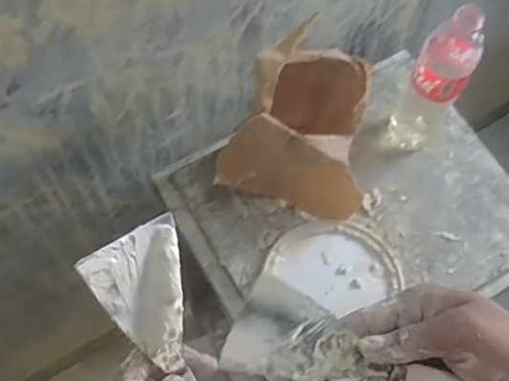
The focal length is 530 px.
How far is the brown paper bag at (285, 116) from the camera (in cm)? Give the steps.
Endpoints: (315, 14), (315, 218)
Real size ≈ 25.3 cm
Apparent size = 218 - 14 = 204 px
Distance = focal length * real size / apparent size = 530 * 25.3 / 204 = 65.7 cm
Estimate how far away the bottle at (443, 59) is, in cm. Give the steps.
Endpoints: (477, 6), (425, 98)
Real size ≈ 12.1 cm
Apparent size = sqrt((477 - 425)^2 + (98 - 6)^2) = 106 px
Distance = focal length * real size / apparent size = 530 * 12.1 / 106 = 60.5 cm
